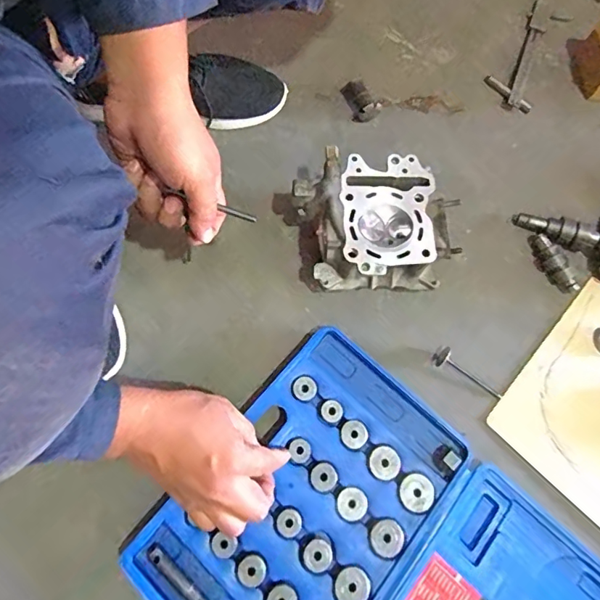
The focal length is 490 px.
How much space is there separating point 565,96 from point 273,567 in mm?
692

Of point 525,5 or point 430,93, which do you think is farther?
point 525,5

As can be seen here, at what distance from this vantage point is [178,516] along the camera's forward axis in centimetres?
49.1

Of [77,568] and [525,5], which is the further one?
[525,5]

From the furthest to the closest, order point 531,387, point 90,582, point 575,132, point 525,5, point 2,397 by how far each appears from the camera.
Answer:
point 525,5 > point 575,132 > point 531,387 > point 90,582 > point 2,397

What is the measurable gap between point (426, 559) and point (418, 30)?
67.7 cm

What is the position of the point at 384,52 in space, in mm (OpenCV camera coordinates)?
(126, -369, 680)

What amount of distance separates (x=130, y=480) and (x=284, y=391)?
18.1 centimetres

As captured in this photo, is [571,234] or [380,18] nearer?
[571,234]

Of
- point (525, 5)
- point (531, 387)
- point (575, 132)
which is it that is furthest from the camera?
point (525, 5)

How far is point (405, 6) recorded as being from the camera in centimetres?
69.8

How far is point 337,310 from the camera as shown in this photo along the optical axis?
22.40 inches

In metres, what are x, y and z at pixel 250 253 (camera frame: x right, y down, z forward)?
(-0.058, -0.058, 0.582)

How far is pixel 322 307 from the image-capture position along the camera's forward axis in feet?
1.855

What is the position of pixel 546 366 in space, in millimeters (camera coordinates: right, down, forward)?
(273, 70, 553)

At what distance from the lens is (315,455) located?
1.666 feet

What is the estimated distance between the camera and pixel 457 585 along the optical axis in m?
0.483

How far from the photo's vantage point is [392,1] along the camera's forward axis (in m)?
0.697

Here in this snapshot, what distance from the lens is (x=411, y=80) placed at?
0.664 metres

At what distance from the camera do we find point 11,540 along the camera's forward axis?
1.612ft

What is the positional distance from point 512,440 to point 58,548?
458 mm

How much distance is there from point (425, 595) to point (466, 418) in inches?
6.26

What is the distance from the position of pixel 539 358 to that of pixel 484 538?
0.194 meters
